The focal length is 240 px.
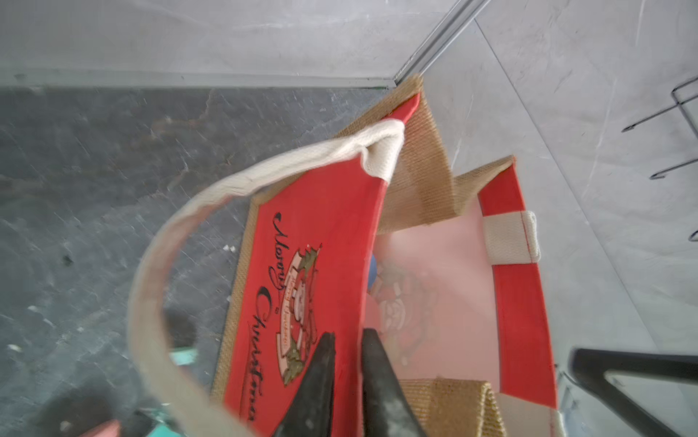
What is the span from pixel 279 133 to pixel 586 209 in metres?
0.557

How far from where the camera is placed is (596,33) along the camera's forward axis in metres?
0.379

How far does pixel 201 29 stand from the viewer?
300 mm

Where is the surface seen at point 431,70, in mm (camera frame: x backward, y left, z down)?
(-576, -196, -306)

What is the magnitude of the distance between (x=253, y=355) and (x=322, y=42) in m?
0.429

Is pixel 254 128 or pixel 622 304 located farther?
pixel 622 304

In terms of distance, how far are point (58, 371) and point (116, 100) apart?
0.257m

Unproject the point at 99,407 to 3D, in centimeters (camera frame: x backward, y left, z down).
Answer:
(-20.1, 20.6, 15.3)

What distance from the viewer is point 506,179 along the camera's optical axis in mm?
195

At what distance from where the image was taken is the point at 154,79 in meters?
0.310

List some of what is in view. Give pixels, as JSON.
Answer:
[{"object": "printed red panel", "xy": [321, 234]}]

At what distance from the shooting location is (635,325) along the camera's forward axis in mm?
438

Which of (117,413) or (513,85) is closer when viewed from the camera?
(117,413)

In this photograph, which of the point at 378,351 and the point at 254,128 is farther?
the point at 254,128

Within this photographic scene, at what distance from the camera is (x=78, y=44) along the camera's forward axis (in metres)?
0.253

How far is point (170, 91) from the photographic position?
0.316 metres

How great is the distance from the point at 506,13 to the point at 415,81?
0.489m

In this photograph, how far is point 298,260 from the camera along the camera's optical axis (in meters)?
0.177
